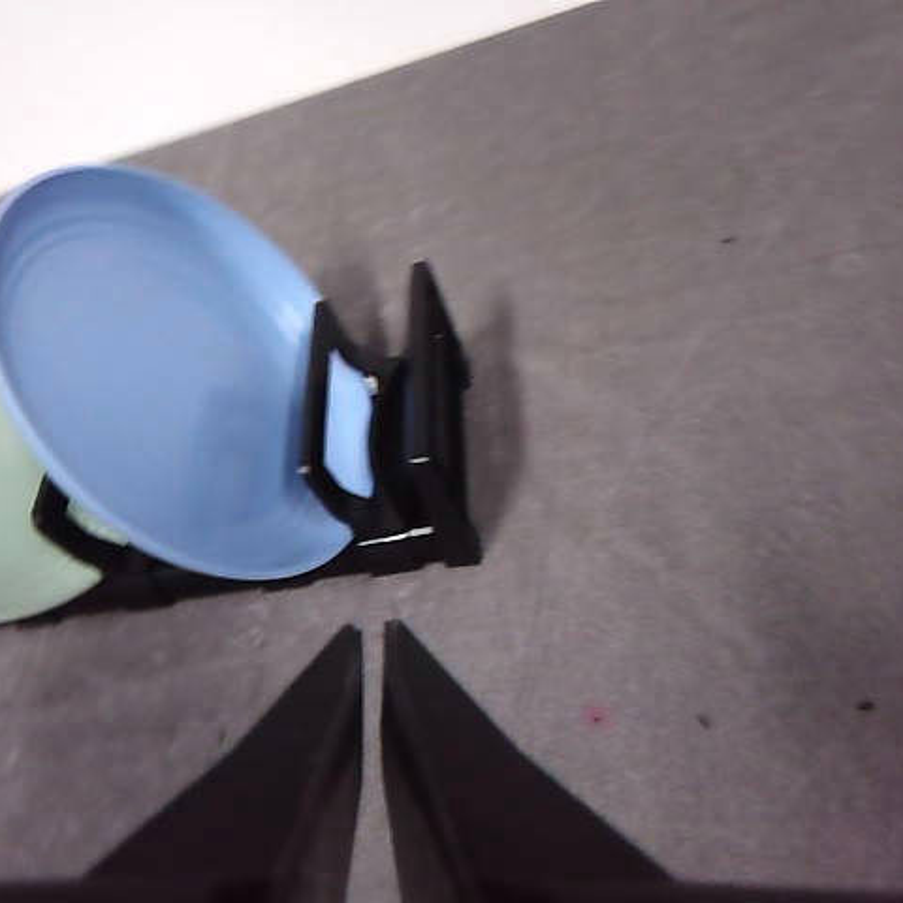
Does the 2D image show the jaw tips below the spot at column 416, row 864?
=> No.
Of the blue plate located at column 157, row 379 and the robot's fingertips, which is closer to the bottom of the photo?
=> The robot's fingertips are nearer the bottom of the photo than the blue plate located at column 157, row 379.
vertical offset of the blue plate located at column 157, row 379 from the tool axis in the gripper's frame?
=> It's 3.4cm down.
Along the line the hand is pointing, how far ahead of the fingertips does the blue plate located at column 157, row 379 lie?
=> 25.5cm forward.
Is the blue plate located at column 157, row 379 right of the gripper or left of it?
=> Going by the photo, left.
